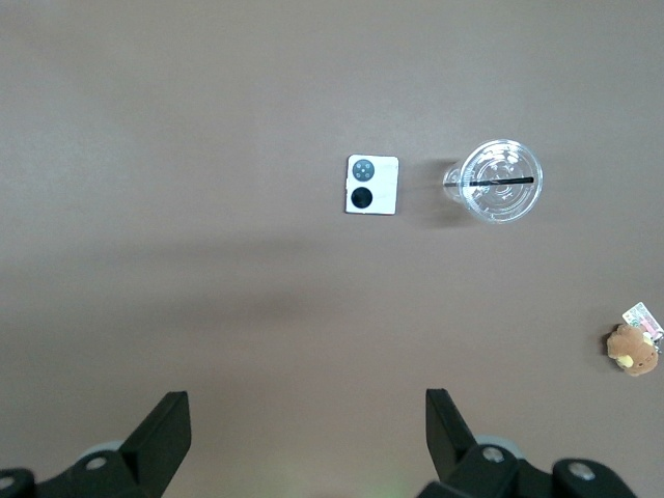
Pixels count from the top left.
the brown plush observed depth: 61 centimeters.
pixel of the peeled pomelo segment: Not found.
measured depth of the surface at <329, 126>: 59 centimeters.
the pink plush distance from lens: No pink plush in view.
